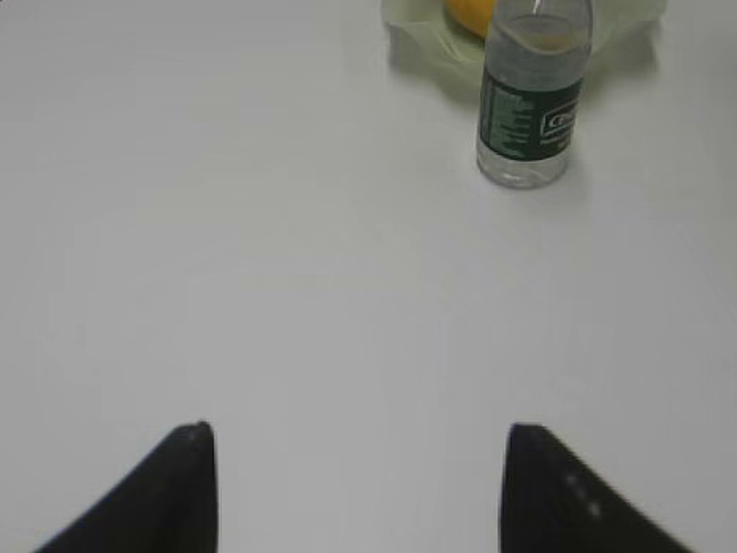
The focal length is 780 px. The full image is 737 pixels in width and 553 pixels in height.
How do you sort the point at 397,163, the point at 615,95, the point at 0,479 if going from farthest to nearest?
1. the point at 615,95
2. the point at 397,163
3. the point at 0,479

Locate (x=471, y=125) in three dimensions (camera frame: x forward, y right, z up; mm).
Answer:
(549, 72, 105)

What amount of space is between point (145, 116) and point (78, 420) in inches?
10.10

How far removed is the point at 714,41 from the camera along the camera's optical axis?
0.604m

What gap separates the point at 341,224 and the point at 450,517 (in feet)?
0.655

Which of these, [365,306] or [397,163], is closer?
[365,306]

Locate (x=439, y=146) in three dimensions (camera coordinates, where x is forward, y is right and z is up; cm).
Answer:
(53.5, 4.9, 8.9)

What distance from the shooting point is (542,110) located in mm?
457

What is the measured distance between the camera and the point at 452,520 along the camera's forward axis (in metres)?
0.360

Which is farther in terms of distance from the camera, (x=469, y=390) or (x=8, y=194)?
(x=8, y=194)

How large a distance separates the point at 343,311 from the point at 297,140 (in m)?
0.159

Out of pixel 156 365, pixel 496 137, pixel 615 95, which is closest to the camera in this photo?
pixel 156 365

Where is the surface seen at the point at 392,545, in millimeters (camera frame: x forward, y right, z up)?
(352, 11, -121)

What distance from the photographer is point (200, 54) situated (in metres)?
0.618

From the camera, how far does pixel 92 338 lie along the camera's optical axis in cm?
43.3

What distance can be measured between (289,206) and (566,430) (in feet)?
0.726

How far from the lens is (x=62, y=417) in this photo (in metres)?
0.400

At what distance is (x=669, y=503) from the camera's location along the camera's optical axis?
0.363 metres

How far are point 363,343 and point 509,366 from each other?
0.258ft

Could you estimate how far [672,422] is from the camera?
0.391m

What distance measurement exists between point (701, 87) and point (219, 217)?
0.353m

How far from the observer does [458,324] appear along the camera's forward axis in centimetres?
43.4

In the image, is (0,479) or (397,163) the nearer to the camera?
(0,479)
